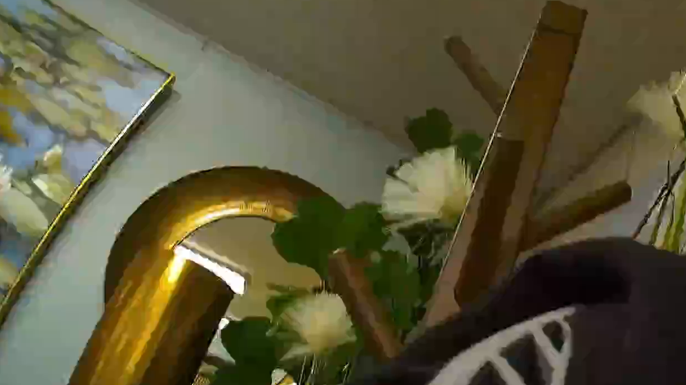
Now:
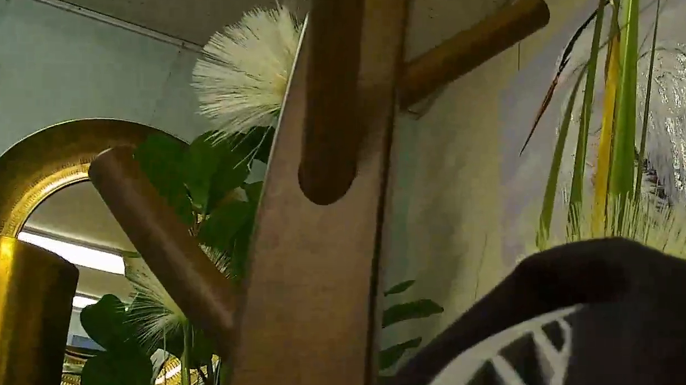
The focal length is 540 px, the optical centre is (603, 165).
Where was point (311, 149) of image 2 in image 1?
[464, 274]
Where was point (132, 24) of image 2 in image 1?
[310, 93]
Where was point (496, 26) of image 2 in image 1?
[592, 202]
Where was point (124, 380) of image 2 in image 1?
out of view
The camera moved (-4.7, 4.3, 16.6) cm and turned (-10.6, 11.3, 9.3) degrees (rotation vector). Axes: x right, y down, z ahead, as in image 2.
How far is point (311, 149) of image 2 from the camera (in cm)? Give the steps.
Same point in image 1: (464, 274)
Lens distortion: too large to triangulate
Depth ≈ 25.0 cm
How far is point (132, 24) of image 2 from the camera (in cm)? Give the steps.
Same point in image 1: (310, 93)
Lens distortion: too large to triangulate
Depth ≈ 138.9 cm
